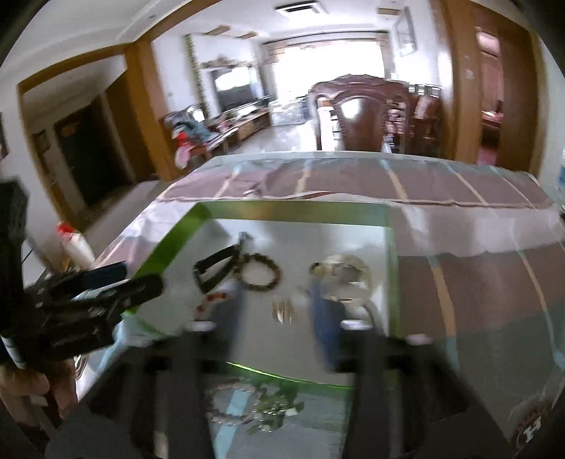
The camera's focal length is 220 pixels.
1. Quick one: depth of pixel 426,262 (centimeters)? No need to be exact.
24 cm
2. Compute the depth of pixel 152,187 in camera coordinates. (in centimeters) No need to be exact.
306 cm
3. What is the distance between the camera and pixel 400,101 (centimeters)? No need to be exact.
65 cm
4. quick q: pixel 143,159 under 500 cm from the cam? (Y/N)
Y
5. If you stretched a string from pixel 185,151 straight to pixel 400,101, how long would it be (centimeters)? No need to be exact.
283 cm
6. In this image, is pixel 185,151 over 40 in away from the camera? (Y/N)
Y
